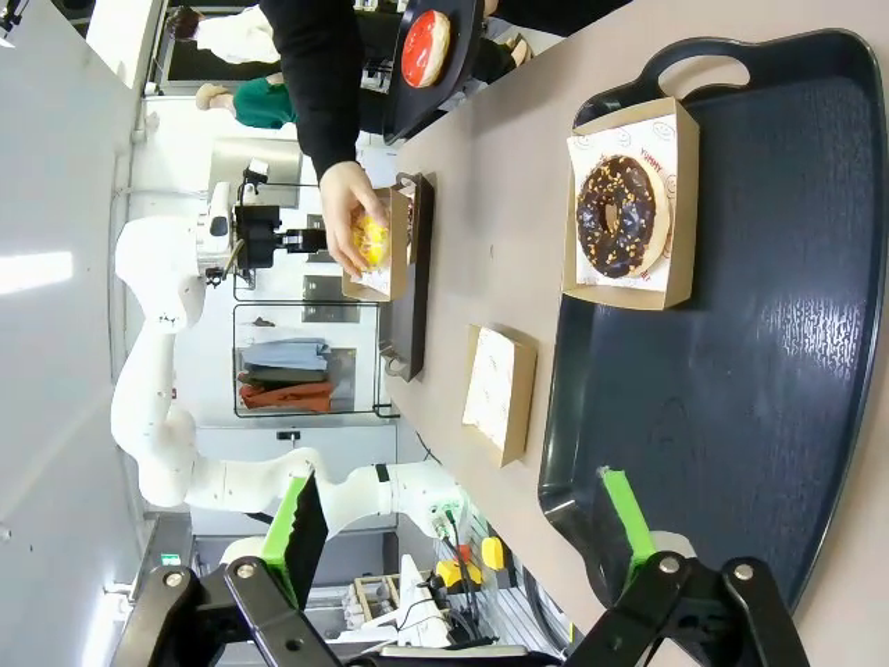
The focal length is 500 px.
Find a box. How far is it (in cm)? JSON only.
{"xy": [520, 355], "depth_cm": 53.4}
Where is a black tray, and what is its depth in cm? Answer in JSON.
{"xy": [724, 399], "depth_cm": 29.3}
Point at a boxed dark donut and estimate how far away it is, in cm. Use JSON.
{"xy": [631, 225], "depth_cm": 32.8}
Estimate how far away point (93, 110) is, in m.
2.686
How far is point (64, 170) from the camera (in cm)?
244.1
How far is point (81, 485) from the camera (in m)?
2.839
